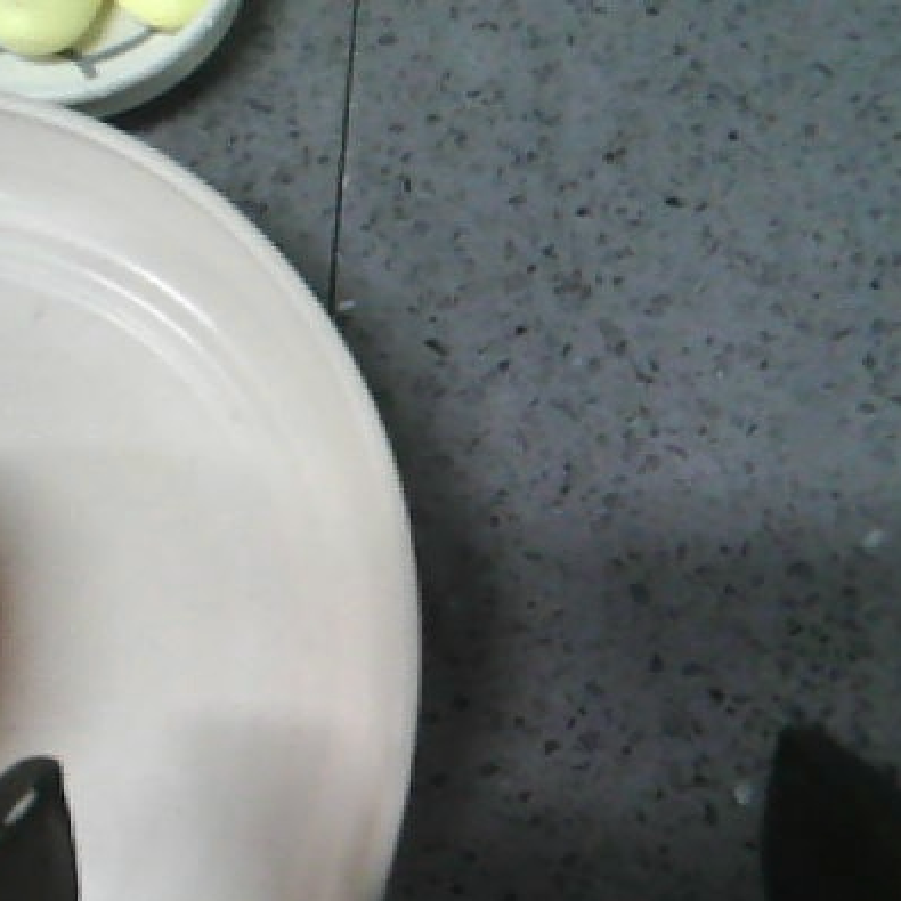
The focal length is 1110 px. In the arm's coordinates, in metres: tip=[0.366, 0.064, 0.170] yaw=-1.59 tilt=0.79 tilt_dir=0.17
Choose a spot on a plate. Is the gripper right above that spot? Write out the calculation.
Plate: pixel (192, 457)
Spot straight below the gripper: (487, 869)
Offset right in the image ≈ -0.042 m
Offset up in the image ≈ 0.062 m
Image right, in the arm's axes = (cos(yaw), sin(yaw)) = (cos(-1.59), sin(-1.59)) = (-0.019, -1.000)
Image up, in the arm's axes = (-sin(yaw), cos(yaw)) = (1.000, -0.019)
Move = offset right · image right + offset up · image up = -0.042 · (-0.019, -1.000) + 0.062 · (1.000, -0.019) = (0.063, 0.041) m
New position = tip + move = (0.366, 0.064) + (0.063, 0.041) = (0.429, 0.105) m
Distance to move = √(0.063² + 0.041²) = 0.075 m
Lined up (within 0.02 m)? 0.075 ≥ 0.02, so no
